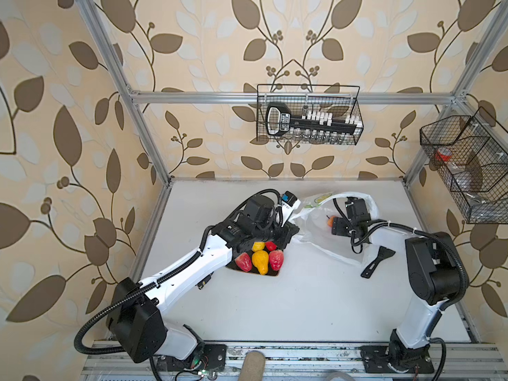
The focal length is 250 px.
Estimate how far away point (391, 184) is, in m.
1.218
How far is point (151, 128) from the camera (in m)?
1.062
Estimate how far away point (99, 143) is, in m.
0.813
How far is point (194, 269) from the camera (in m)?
0.481
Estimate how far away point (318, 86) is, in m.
0.915
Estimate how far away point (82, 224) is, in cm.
73.3
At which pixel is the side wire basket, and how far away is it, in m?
(492, 179), 0.741 m
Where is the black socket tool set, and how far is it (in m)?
(321, 126), 0.838 m
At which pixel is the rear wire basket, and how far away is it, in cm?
(280, 118), 85.0 cm
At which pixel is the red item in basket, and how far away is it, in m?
(443, 154), 0.892 m
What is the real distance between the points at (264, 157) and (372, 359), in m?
0.859
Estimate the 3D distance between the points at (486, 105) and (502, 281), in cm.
55.2
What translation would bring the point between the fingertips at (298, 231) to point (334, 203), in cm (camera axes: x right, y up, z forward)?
12.2, 8.5, 5.5
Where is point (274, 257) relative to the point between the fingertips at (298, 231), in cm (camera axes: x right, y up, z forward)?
-7.3, -10.9, 14.5
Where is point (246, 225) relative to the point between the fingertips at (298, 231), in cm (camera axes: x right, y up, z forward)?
-14.2, 3.1, -16.8
